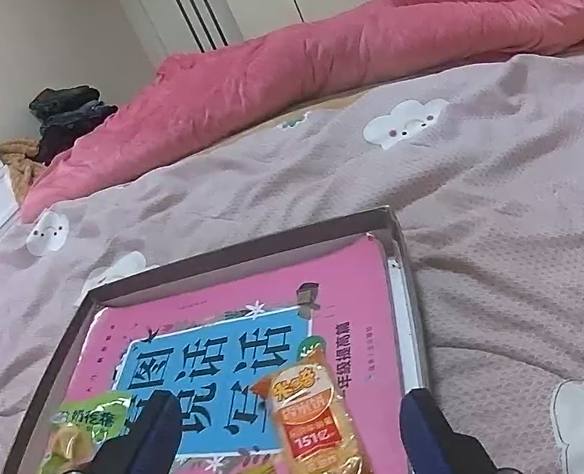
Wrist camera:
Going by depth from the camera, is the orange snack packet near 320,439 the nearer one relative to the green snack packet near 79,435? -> Yes
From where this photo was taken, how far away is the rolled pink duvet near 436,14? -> 63 centimetres
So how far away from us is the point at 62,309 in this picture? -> 43 centimetres
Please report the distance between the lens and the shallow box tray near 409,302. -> 24 centimetres
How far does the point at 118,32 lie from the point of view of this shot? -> 286 centimetres
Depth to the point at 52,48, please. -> 220 centimetres
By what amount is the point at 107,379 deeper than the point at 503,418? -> 14 centimetres
